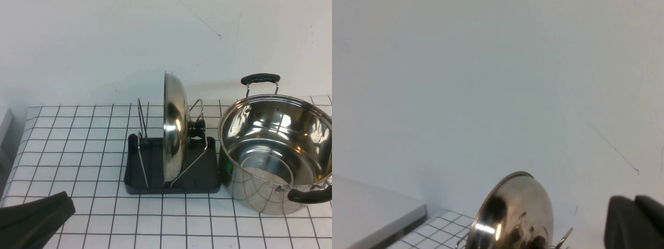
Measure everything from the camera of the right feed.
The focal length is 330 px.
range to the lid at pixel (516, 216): 44.0cm
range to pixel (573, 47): 56.1cm
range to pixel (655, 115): 51.4cm
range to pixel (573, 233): 66.2cm
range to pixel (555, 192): 66.1cm
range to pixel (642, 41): 49.7cm
